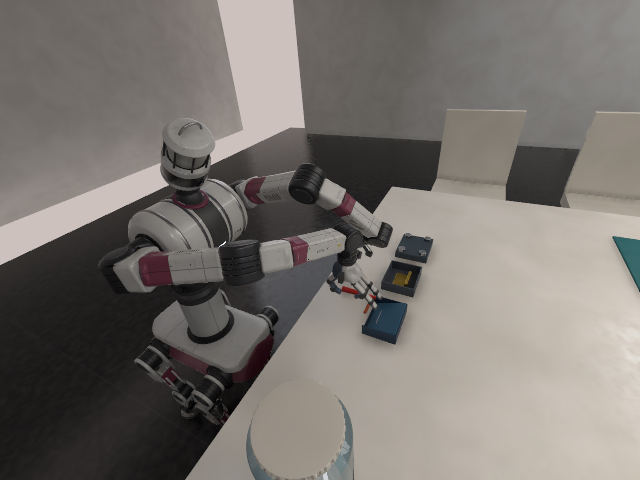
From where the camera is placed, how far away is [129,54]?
4.437 metres

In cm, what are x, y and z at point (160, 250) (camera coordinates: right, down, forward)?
(-44.0, 2.9, 83.9)

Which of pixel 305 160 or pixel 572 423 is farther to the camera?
pixel 305 160

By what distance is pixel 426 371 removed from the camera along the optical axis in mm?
853

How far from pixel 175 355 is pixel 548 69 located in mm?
5369

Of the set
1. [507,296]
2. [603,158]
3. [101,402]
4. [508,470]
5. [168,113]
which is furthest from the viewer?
[168,113]

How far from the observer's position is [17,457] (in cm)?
144.8

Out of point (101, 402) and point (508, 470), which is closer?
point (508, 470)

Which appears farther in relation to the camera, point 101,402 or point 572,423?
point 101,402

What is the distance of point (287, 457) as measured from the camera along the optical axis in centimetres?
45.3

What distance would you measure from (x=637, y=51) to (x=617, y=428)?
5045 mm

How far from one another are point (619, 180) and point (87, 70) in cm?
576.7

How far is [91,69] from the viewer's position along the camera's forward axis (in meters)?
4.056

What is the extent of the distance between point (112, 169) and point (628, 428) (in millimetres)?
5603

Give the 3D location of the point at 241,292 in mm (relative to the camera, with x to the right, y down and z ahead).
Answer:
(-597, 399, 2311)

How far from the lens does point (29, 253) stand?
9.865 feet

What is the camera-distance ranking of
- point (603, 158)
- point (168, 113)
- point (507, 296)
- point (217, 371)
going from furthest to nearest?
point (168, 113), point (603, 158), point (217, 371), point (507, 296)

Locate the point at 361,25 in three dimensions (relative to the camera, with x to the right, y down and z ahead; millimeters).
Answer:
(651, -3364, 4768)

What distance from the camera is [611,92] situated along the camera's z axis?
391.0 centimetres

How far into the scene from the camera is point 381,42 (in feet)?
15.637

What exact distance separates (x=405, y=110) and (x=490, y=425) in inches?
205.60

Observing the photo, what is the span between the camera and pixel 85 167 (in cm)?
421.5

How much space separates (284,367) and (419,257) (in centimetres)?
69.2
